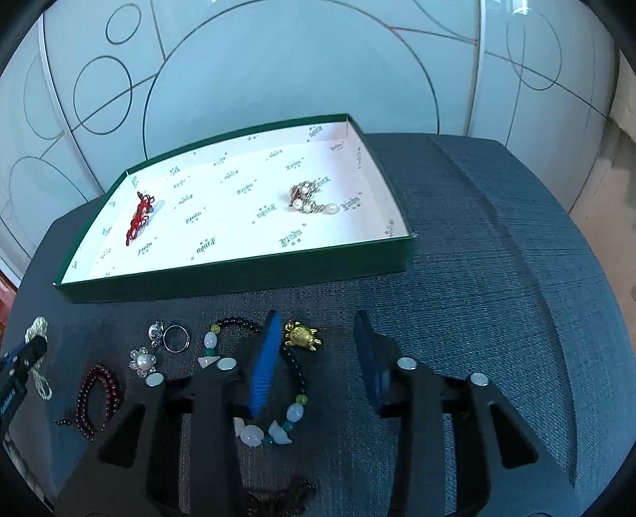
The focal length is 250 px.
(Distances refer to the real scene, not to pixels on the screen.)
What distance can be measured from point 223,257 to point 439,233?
0.169 metres

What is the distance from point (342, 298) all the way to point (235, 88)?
315 mm

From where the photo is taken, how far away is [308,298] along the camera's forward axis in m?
0.151

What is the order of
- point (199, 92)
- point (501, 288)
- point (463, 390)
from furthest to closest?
point (199, 92)
point (501, 288)
point (463, 390)

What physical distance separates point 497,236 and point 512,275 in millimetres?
40

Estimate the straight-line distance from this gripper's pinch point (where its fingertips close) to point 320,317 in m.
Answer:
0.012

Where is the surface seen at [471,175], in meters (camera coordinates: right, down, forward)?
(0.171, -0.091, 0.222)

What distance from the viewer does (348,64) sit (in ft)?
0.832

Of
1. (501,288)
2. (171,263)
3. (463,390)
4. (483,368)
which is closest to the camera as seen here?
(463,390)

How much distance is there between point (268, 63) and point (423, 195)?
263mm

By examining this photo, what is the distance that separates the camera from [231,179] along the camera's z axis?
9.79 inches

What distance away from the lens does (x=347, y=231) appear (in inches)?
7.15

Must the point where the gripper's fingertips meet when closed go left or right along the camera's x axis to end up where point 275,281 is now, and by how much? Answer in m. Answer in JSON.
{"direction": "left", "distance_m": 0.027}

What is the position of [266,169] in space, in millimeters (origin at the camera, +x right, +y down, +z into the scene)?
(-56, -96, 252)

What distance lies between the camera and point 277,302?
0.496 ft

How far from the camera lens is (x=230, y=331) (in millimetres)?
141

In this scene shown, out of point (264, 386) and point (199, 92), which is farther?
point (199, 92)

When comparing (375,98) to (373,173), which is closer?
(373,173)

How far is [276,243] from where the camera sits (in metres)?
0.181

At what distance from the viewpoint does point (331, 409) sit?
0.352 ft

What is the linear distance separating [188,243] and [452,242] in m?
0.219

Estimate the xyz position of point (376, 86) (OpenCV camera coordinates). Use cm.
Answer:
(8.3, -24.4, 28.0)

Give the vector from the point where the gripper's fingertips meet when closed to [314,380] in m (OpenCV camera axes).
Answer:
(-0.003, 0.029, -0.011)

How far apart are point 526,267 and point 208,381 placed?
8.68 inches

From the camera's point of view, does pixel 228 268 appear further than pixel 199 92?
No

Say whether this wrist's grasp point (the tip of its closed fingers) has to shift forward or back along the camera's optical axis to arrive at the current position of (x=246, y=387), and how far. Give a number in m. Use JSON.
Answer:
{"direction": "back", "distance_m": 0.063}

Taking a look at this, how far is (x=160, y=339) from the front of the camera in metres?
0.130
